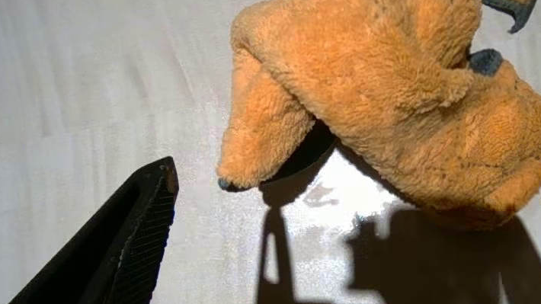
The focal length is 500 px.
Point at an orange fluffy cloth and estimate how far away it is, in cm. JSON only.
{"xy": [354, 60], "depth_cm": 13.9}
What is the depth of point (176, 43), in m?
0.243
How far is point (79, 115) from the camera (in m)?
0.247
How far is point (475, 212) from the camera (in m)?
0.202
